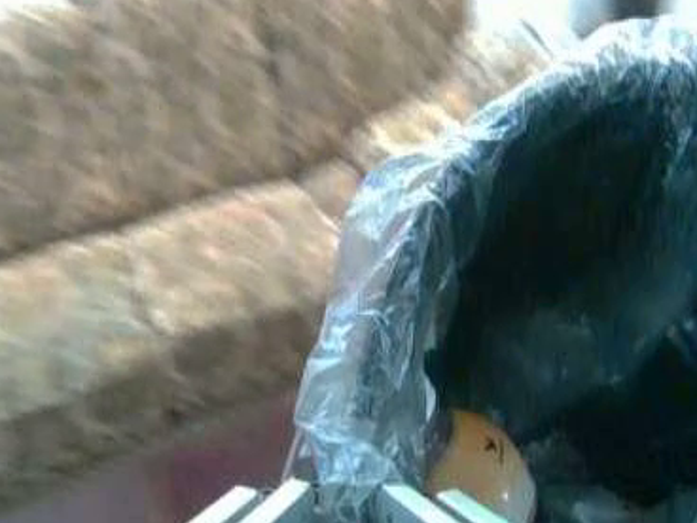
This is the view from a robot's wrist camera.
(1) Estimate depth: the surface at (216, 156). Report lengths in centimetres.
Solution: 195.6 cm
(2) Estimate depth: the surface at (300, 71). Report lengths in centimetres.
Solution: 202.9 cm
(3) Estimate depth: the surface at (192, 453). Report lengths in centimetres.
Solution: 99.1 cm
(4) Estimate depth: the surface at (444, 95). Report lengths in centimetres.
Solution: 196.2 cm
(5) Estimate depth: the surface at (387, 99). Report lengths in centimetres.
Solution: 214.7 cm
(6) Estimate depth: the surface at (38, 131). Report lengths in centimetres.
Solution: 171.9 cm
